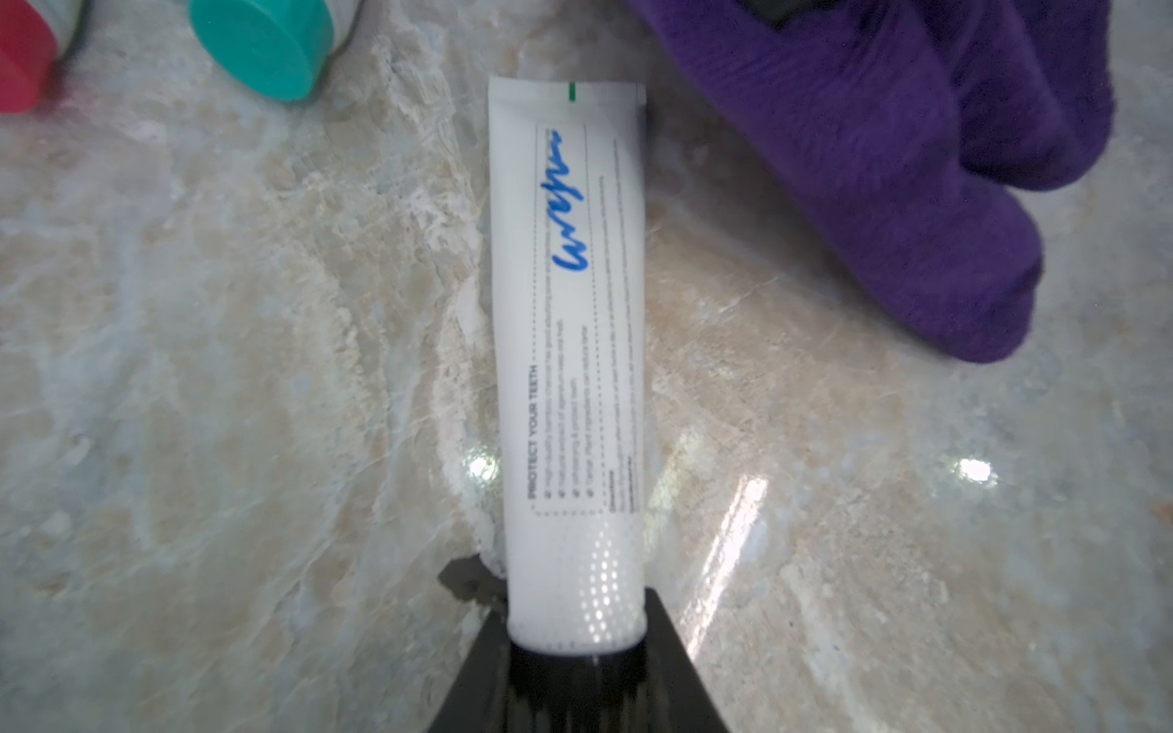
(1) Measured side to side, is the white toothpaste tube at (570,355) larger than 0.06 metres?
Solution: No
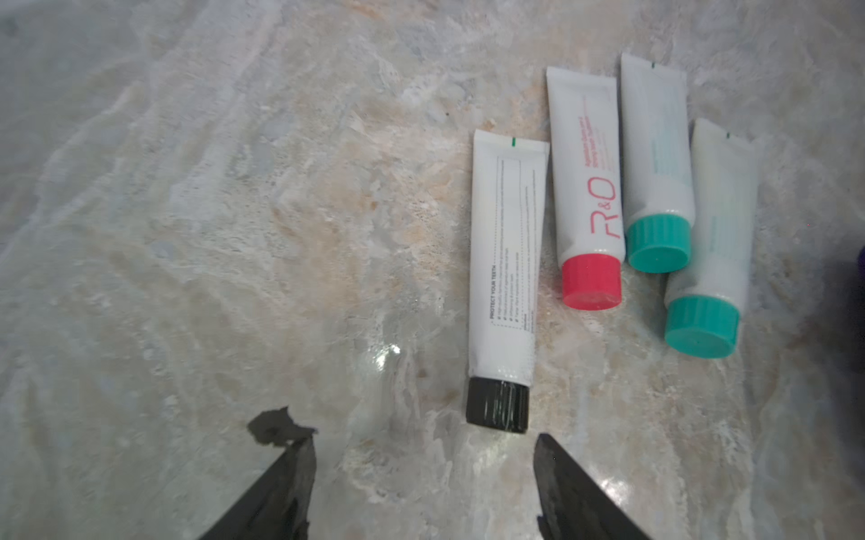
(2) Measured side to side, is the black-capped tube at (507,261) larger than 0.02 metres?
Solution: Yes
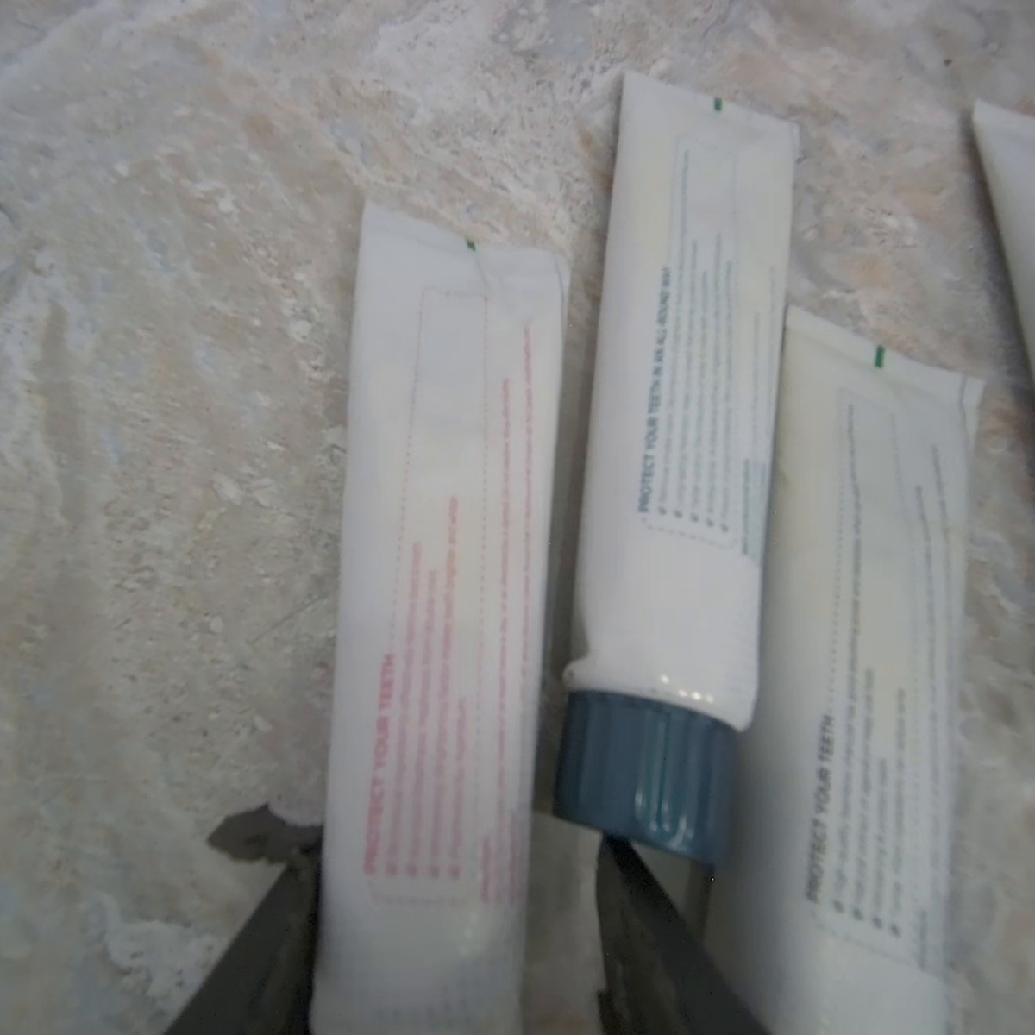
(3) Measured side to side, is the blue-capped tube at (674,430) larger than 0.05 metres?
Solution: No
